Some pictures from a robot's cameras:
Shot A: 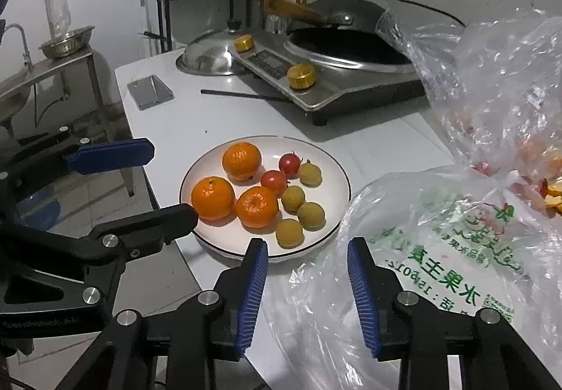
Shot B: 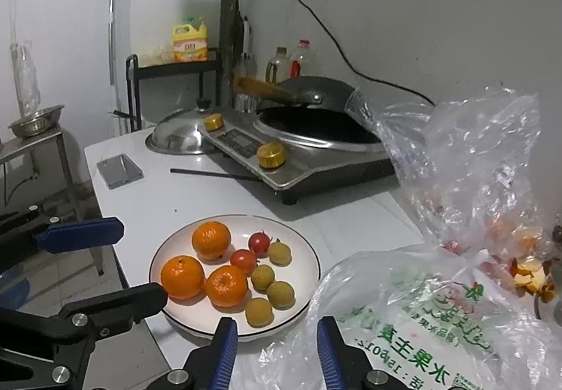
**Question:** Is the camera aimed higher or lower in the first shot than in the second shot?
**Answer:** Lower.

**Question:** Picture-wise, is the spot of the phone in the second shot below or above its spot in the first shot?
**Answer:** Below.

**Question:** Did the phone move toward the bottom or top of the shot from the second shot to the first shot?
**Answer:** Top.

